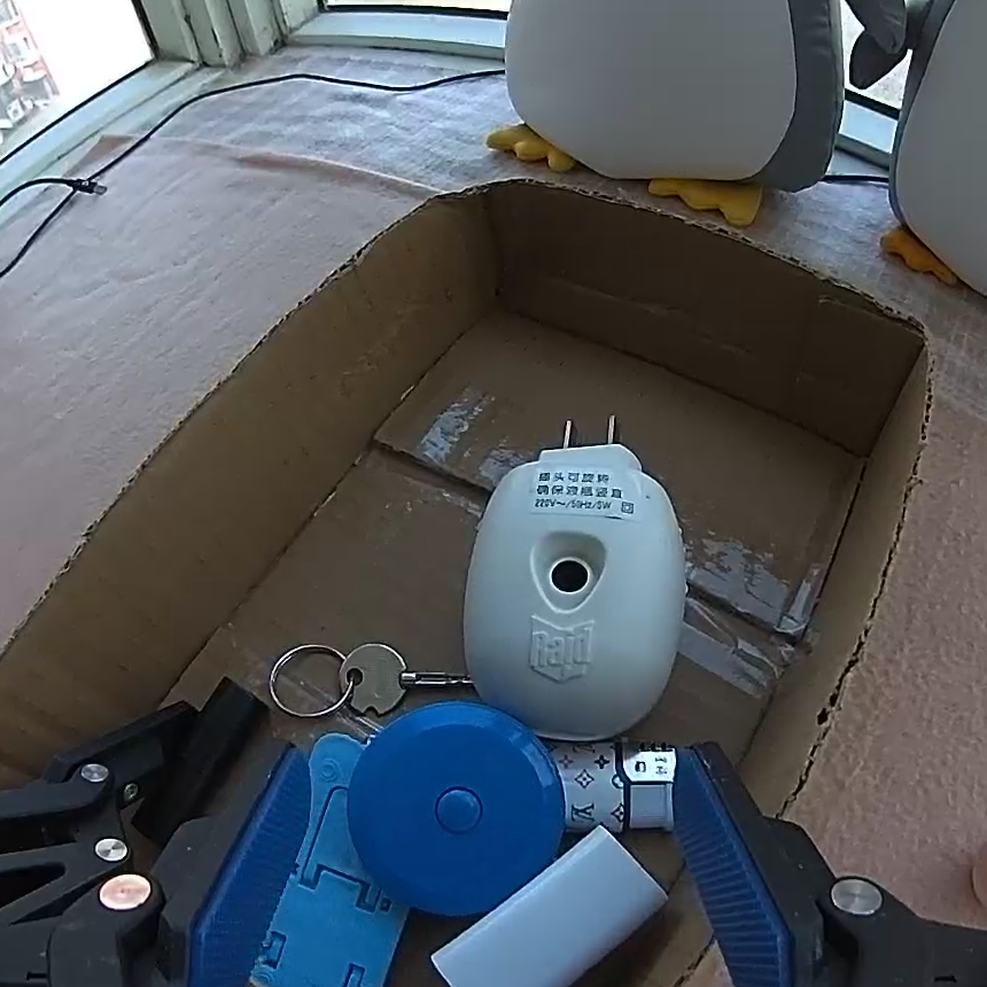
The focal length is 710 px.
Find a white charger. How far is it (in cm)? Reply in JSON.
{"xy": [544, 927], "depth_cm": 12.9}
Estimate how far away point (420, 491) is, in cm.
23.0
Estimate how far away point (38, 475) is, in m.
0.264
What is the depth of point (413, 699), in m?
0.198
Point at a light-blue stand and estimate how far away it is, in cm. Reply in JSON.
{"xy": [320, 933], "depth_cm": 15.3}
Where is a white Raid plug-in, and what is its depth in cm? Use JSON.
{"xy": [575, 612], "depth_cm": 15.3}
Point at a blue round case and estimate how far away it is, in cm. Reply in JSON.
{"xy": [460, 807], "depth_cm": 15.1}
